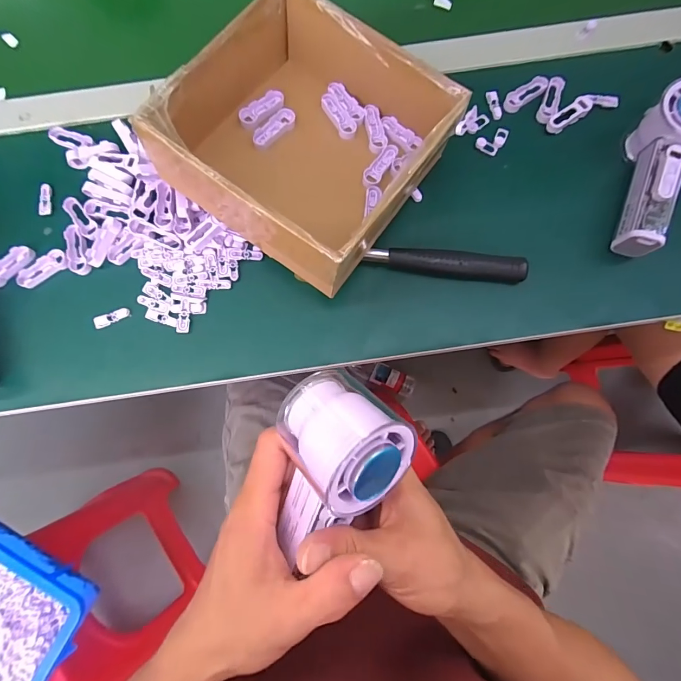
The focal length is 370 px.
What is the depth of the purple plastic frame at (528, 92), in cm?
40.2
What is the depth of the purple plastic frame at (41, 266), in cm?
38.0
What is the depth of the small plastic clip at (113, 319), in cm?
36.9
